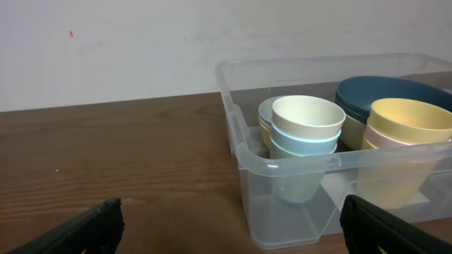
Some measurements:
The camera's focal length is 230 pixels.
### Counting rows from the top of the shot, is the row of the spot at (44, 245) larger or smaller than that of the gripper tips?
Larger.

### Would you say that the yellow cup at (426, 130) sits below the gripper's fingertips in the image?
No.

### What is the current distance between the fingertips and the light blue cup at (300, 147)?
Approx. 16cm.

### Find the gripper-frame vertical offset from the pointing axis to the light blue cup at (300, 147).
Down: 5cm.

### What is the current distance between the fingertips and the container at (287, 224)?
Approx. 16cm.

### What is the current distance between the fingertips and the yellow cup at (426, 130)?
Approx. 23cm.

